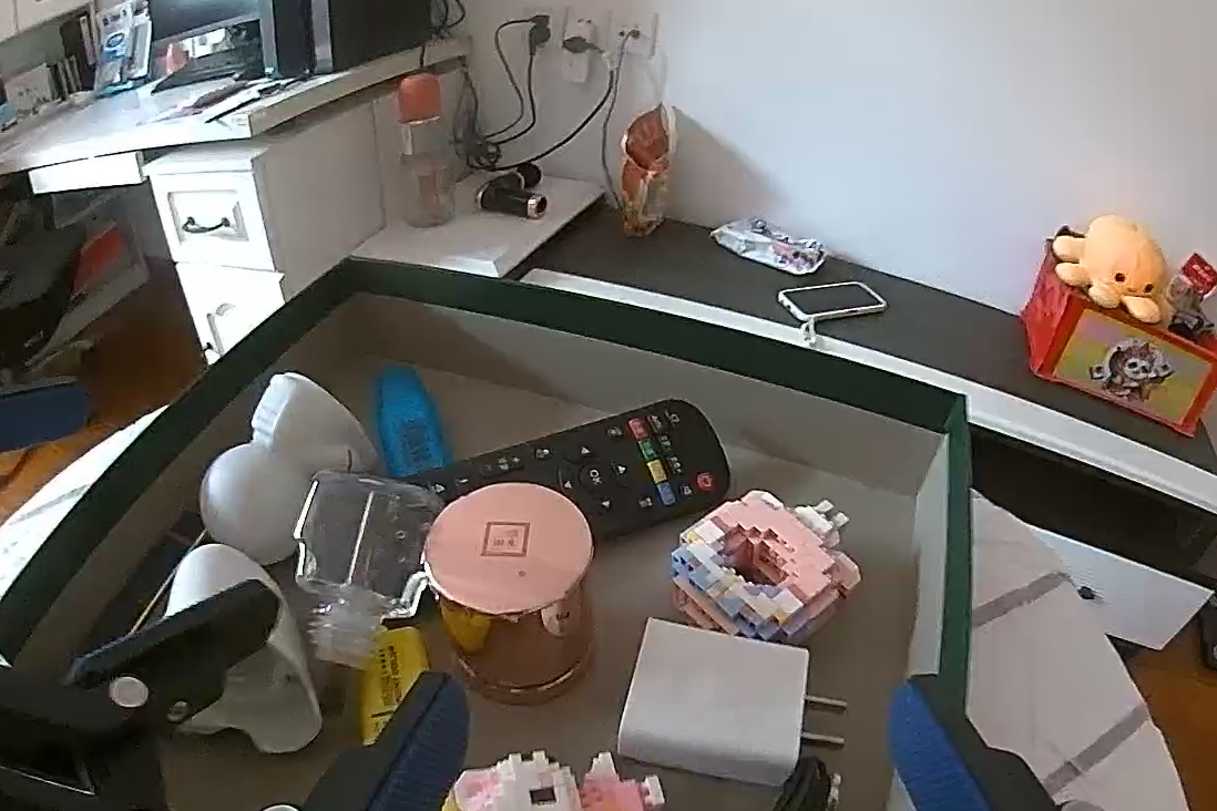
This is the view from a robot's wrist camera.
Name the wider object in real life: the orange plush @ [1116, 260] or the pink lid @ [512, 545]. The orange plush.
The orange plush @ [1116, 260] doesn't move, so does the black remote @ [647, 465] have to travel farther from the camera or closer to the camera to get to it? Farther.
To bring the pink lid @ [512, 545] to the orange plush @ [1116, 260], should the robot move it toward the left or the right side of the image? Right.
